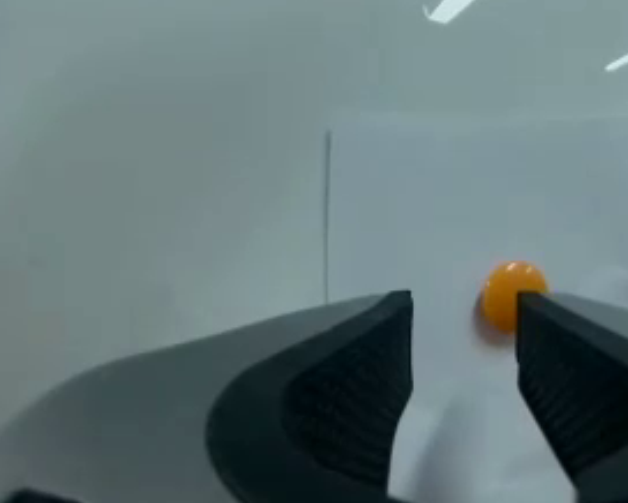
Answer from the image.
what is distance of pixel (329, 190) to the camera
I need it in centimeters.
15.5
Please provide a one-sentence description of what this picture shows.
Two dark gripper fingers are positioned over a glossy white surface bearing a white sheet, with a small, round, shiny orange object near the right-hand finger.
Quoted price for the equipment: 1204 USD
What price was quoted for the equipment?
The quoted price for the equipment was 1204 USD.
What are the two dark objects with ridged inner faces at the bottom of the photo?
They are the fingers of a gripper.
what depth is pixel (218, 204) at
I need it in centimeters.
16.2
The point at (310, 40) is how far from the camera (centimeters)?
15.8
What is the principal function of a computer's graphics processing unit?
A graphics processing unit principally performs the calculations required to render images and video.
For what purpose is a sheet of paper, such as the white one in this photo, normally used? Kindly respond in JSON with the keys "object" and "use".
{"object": "sheet of paper", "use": "writing, drawing or printing on"}
